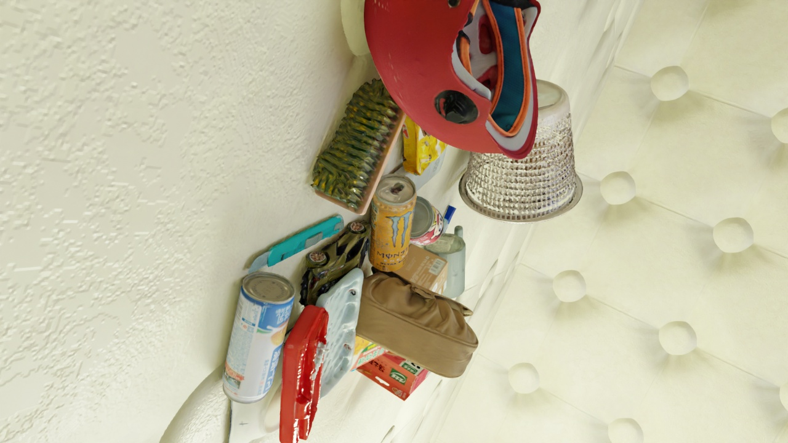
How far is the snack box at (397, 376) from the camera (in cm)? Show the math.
Edges: (363, 363), (410, 394)
Real span across the line of sight ≈ 10.5 cm
Span in the image = √((410 − 363)² + (394 − 363)²) = 56 px
Focal length ≈ 560 px
Distance = focal length × real span / span in the image = 560 × 10.5 / 56 = 105.0 cm
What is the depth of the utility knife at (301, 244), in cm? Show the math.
Edges: (249, 268), (343, 220)
Real span across the line of sight ≈ 11.7 cm
Span in the image = √((343 − 249)² + (268 − 220)²) = 106 px
Distance = focal length × real span / span in the image = 560 × 11.7 / 106 = 61.8 cm
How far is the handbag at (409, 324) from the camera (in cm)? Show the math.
Edges: (361, 295), (477, 347)
Real span across the line of sight ≈ 18.4 cm
Span in the image = √((477 − 361)² + (347 − 295)²) = 127 px
Distance = focal length × real span / span in the image = 560 × 18.4 / 127 = 81.1 cm
